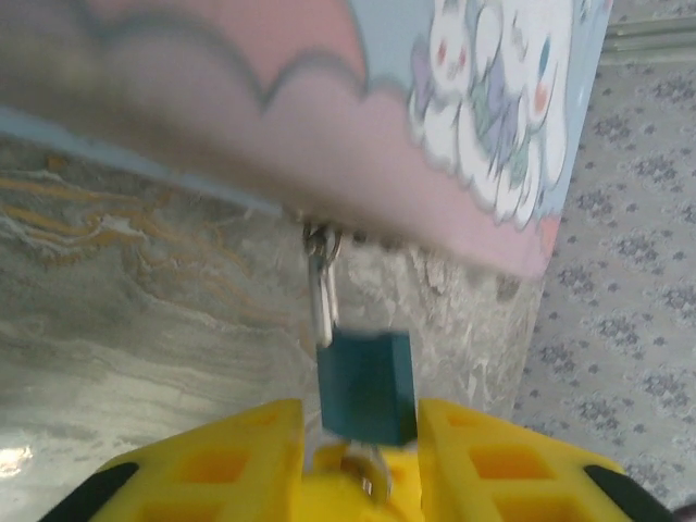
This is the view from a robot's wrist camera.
Of the pair the spot at (458, 400) and the spot at (51, 496), the one farther out is the spot at (458, 400).
Of the spot at (562, 277) and the spot at (409, 314), the shallower in depth is the spot at (409, 314).
Seen from the camera, the spot at (609, 176) lies at a depth of 619 millimeters.
From the look of it, the spot at (271, 473) is 62 millimeters from the camera.
From the spot at (271, 473) to the spot at (562, 277) it is 648 millimeters.
distance from the spot at (607, 251) to the spot at (609, 176) is roughly 112 millimeters
